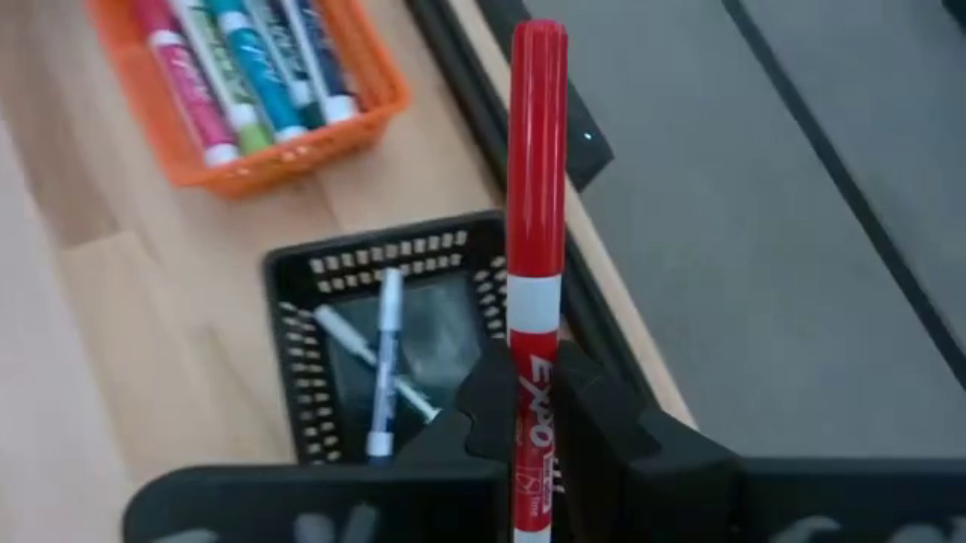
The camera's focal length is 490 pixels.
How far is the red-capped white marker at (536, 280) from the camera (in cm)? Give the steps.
Physical span ≈ 1.0 cm
Endpoints: (507, 280), (560, 281)
Span in pixels = √((560 - 507)² + (281 - 280)²) = 53 px
Distance from the camera = focal length × physical span / span in pixels = 490 × 1.0 / 53 = 9.2 cm
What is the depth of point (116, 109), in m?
0.259
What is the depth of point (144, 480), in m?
0.222
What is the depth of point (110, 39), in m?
0.209
